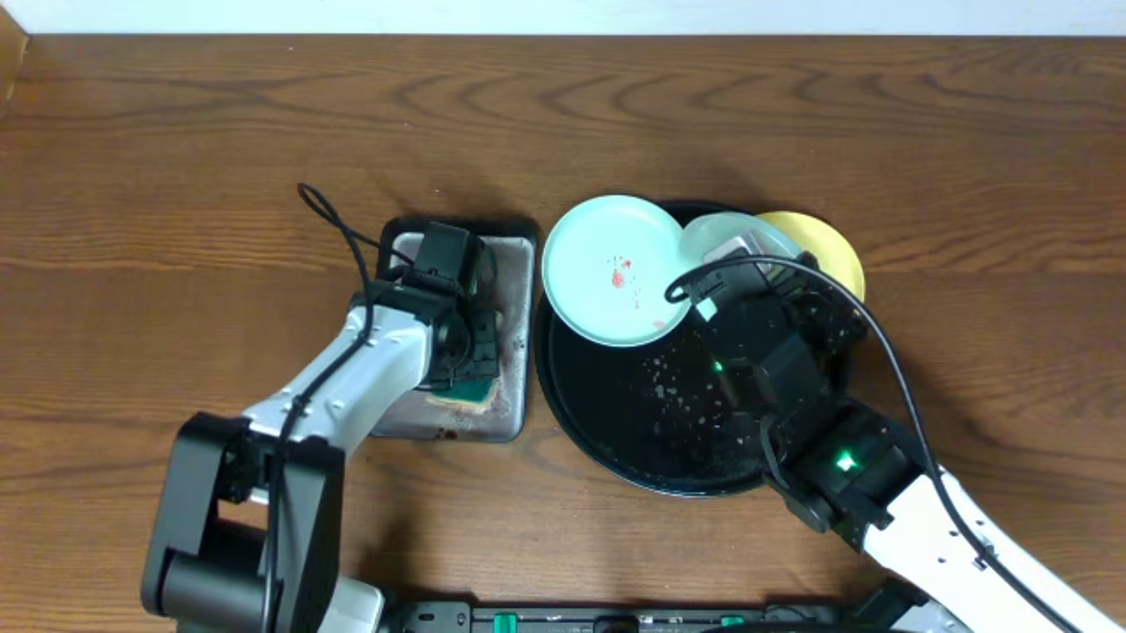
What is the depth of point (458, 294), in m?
0.726
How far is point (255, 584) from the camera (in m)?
0.444
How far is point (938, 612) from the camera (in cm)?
65.5
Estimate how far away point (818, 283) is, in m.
0.618
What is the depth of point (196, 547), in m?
0.445
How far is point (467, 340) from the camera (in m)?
0.777
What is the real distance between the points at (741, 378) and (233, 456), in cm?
32.6
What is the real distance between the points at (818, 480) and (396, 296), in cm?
34.6
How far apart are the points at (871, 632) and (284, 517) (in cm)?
50.0
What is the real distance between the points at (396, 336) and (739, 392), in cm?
25.0
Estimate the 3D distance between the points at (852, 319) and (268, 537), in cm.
44.5
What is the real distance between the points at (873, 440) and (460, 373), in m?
0.421
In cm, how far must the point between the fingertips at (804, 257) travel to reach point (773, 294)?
8.7
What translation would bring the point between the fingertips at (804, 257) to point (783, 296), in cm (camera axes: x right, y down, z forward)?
-4.1, 3.7, -8.1
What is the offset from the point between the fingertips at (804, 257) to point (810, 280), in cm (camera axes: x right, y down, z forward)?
-2.5, 2.5, -9.5
